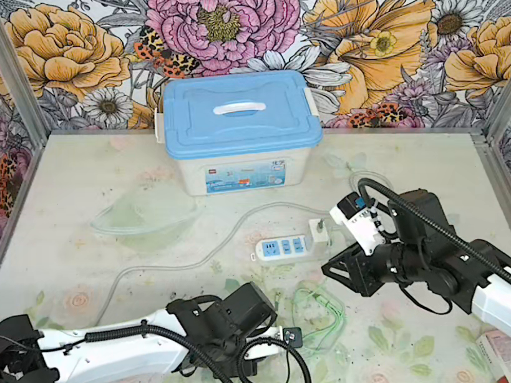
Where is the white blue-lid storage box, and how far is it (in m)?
(226, 132), 0.999 m
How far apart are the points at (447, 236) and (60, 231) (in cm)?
82.7
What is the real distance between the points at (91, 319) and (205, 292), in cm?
22.5
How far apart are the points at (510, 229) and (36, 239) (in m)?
1.04
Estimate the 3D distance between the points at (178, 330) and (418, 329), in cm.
53.9
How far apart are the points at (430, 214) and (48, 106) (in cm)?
98.6
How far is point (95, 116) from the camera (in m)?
1.25
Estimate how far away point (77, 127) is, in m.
1.28
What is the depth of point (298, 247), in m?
0.99
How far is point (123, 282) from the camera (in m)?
0.97
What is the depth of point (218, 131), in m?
1.00
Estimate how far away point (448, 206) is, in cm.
109.8
